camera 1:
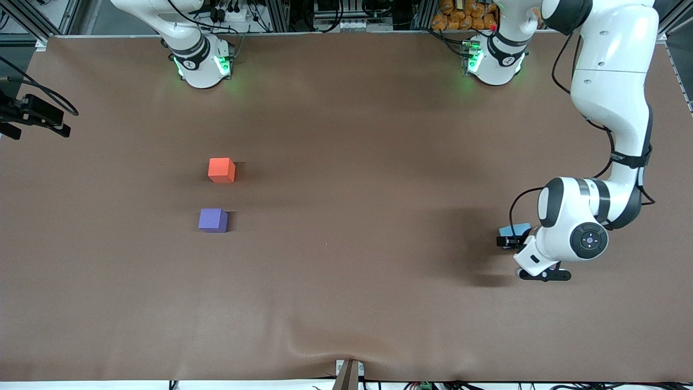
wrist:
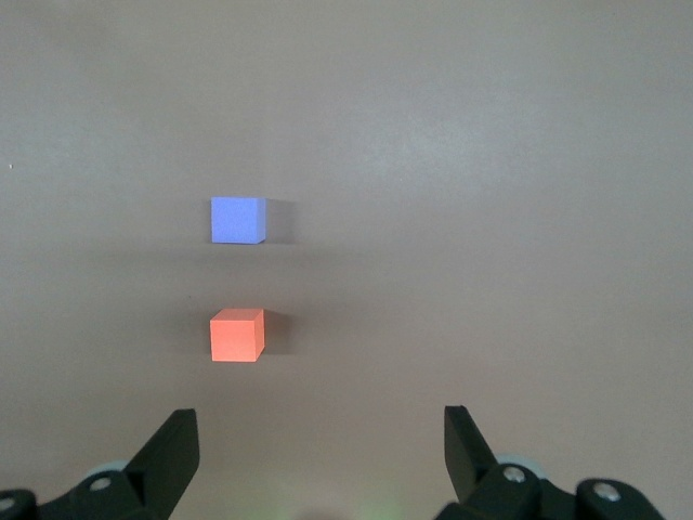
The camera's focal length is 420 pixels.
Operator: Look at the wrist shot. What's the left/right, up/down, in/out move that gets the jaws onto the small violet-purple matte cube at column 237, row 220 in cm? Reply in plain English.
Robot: I'd say 13.3 cm left, 6.8 cm up and 40.1 cm forward.
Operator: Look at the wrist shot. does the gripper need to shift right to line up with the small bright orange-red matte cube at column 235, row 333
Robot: No
